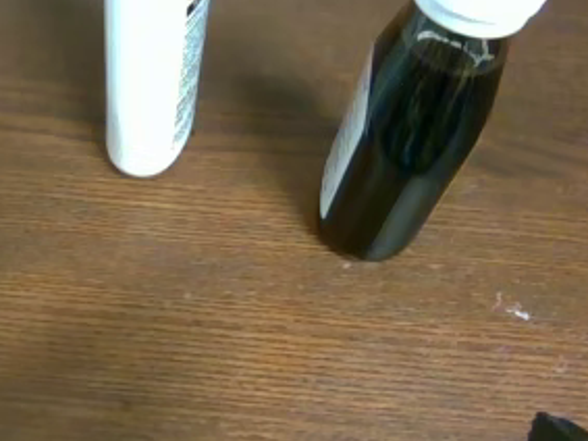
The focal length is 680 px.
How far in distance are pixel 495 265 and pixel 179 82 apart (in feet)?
0.417

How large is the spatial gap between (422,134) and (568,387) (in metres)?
0.098

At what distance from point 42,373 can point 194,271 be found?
2.37 inches

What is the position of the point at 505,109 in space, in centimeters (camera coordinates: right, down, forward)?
(8.4, -4.6, 30.0)

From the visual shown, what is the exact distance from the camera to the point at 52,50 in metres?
0.271

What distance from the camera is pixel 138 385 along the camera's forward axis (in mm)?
200

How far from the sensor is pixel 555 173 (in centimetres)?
28.4

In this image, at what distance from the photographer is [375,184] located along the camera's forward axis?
0.683 ft

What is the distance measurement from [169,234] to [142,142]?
0.033 m

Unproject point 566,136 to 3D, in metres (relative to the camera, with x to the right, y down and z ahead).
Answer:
(0.106, -0.034, 0.298)

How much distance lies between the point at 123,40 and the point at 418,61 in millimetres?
81

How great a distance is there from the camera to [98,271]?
21.8 centimetres

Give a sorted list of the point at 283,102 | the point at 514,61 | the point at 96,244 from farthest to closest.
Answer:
the point at 514,61, the point at 283,102, the point at 96,244

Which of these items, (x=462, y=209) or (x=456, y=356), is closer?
(x=456, y=356)

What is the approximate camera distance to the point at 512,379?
229 mm

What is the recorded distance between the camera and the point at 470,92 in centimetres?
18.4

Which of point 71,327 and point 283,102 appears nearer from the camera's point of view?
point 71,327

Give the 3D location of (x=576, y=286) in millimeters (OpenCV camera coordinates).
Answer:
(94, 22, 255)

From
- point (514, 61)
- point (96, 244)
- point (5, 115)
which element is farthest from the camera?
point (514, 61)

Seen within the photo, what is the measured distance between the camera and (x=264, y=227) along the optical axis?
9.51 inches

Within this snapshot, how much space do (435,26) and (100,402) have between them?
0.452 ft

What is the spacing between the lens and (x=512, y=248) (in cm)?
25.9

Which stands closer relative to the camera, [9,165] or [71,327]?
[71,327]
